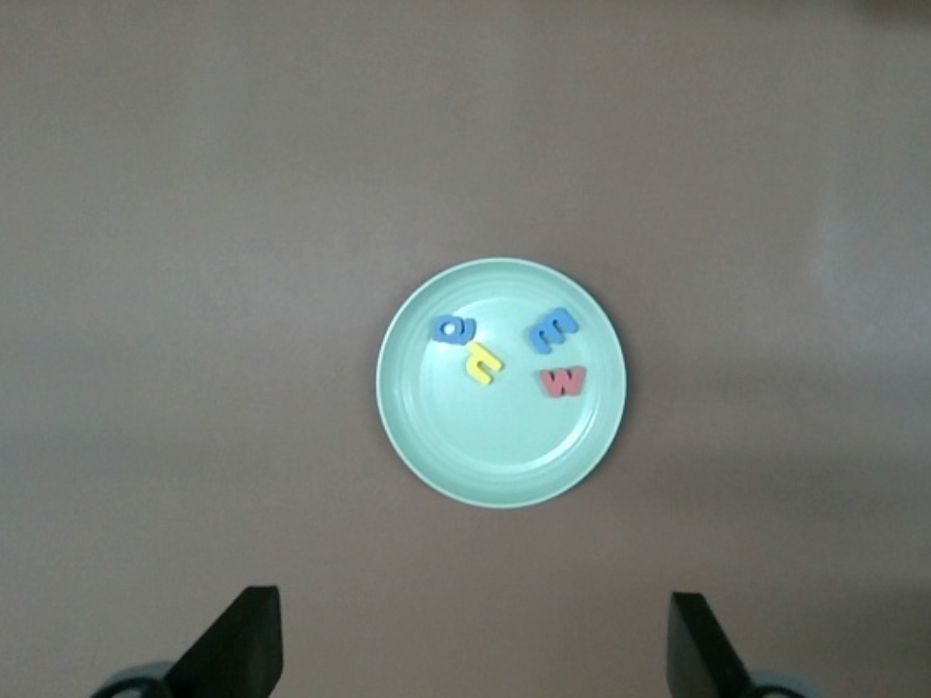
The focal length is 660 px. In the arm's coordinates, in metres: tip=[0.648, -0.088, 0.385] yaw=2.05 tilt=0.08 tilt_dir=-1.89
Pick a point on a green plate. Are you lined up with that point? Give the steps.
Green plate: pixel (502, 443)
Spot straight below the gripper: (531, 434)
Gap right in the picture ≈ -0.024 m
Gap up in the picture ≈ -0.008 m
Picture right, in the arm's axes = (cos(yaw), sin(yaw)) = (cos(2.05), sin(2.05)) = (-0.461, 0.887)
Picture up, in the arm's axes = (-sin(yaw), cos(yaw)) = (-0.887, -0.461)
Move = gap right · picture right + gap up · picture up = -0.024 · (-0.461, 0.887) + (-0.008) · (-0.887, -0.461) = (0.018, -0.018) m
New position = tip + move = (0.648, -0.088) + (0.018, -0.018) = (0.666, -0.106) m
Distance to move = √(0.018² + (-0.018)²) = 0.025 m
Lined up (within 0.02 m)? 0.025 ≥ 0.02, so no
